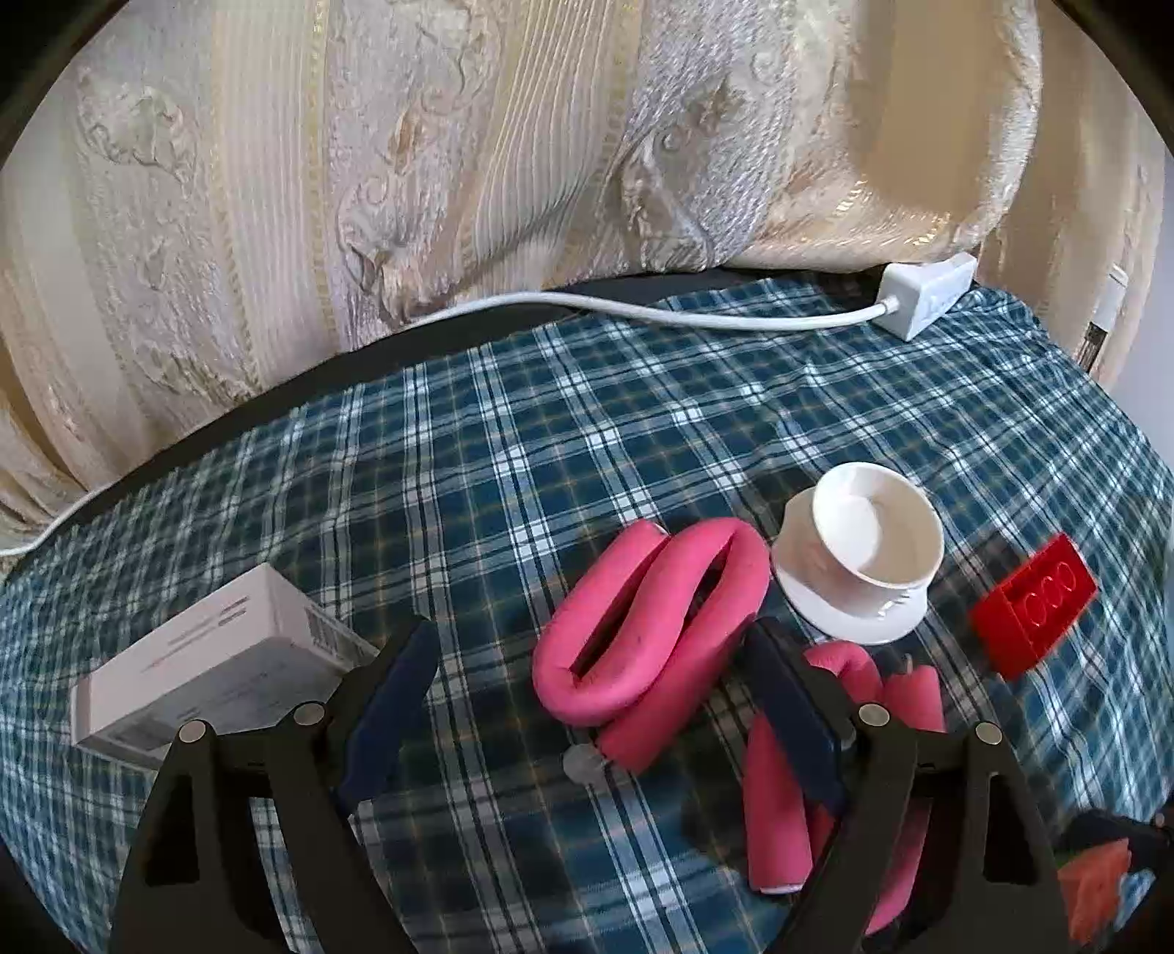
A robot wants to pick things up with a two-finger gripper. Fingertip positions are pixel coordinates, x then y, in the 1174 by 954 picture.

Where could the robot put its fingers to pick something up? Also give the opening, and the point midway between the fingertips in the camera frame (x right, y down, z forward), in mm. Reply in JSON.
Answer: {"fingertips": [[558, 569], [764, 677]], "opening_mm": 70, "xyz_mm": [19, 36, 125]}

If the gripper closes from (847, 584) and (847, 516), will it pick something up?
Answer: No

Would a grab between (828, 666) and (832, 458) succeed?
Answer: Yes

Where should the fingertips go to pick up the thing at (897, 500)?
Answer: [[775, 489], [936, 616]]

